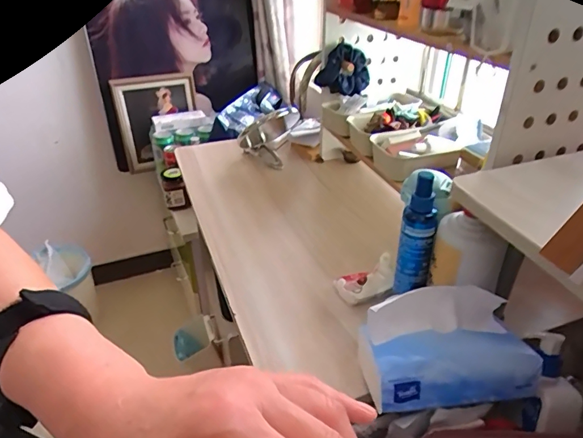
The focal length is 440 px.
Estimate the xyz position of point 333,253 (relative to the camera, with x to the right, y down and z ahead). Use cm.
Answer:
(7.0, 5.9, 74.4)

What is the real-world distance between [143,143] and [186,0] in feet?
1.64

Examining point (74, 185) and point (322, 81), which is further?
point (74, 185)

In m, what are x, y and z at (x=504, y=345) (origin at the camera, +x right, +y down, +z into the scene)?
(0.227, 0.135, 0.470)

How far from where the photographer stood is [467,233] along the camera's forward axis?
507 mm

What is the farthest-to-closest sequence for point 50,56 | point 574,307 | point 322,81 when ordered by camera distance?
point 50,56 > point 322,81 > point 574,307

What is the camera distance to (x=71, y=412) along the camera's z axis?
215 millimetres

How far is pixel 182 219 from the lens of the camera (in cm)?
128.3

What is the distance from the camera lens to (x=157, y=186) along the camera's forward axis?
5.533 feet

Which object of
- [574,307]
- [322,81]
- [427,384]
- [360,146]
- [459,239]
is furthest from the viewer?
[322,81]

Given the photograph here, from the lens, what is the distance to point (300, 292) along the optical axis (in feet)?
2.11

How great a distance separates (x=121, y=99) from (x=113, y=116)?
0.09 metres

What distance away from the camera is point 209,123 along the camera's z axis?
149.2cm

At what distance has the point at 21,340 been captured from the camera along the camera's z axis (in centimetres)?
24.6

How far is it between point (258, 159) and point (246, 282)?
0.46m

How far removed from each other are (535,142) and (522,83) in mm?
167

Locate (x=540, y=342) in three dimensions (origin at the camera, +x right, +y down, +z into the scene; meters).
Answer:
(0.282, 0.140, 0.498)

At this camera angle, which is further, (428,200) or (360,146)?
(360,146)

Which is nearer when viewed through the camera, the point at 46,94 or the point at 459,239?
the point at 459,239

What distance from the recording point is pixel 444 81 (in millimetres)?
1065

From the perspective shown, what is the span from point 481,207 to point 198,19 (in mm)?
1342

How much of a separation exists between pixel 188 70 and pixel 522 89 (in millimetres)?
1220

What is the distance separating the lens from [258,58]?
1.56 meters
